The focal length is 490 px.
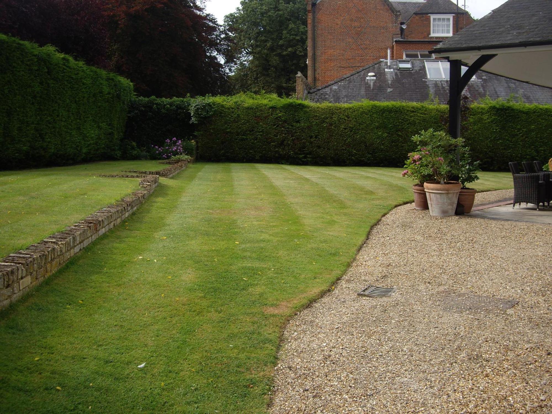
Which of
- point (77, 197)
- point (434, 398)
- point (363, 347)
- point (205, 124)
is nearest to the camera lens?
point (434, 398)

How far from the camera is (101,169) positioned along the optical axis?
621 inches

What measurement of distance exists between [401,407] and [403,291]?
2659 mm

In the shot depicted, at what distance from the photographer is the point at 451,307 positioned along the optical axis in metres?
5.47

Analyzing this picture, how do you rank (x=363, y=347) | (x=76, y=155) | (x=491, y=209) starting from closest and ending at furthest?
(x=363, y=347) → (x=491, y=209) → (x=76, y=155)

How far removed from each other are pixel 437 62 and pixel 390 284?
25827mm

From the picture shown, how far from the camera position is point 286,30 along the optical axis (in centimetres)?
4656

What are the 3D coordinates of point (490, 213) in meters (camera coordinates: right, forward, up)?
(4.80, 10.95, -0.14)

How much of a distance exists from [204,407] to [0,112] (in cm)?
1349

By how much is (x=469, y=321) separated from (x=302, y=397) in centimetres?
225

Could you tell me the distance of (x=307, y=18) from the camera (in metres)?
36.1

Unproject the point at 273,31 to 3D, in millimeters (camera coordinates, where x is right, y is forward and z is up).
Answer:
(-200, 47250, 16930)

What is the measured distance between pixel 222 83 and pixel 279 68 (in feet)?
43.7

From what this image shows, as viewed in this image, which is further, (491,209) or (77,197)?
(491,209)

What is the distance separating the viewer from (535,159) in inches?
892

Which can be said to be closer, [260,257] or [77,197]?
[260,257]

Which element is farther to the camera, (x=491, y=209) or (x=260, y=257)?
(x=491, y=209)

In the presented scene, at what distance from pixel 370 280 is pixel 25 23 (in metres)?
16.8

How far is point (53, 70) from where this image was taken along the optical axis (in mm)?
16000

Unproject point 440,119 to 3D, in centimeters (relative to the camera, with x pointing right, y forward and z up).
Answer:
(778, 2309, 415)

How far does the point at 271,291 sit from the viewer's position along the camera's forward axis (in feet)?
19.2

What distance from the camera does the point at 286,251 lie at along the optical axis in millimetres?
7496

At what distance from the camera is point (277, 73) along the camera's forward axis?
4647 centimetres
